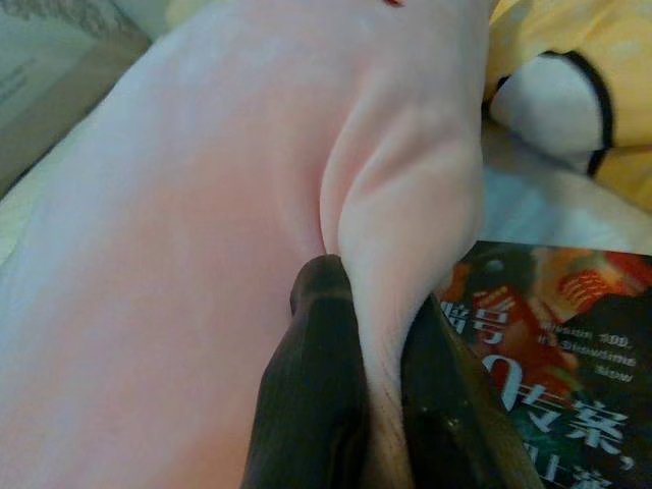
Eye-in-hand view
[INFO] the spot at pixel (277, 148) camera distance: 0.119 m.
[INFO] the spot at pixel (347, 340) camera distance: 0.064 m.
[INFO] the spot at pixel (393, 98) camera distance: 0.118 m.
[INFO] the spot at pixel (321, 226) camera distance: 0.108 m.
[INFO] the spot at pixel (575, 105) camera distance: 0.201 m.
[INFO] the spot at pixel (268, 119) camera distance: 0.124 m.
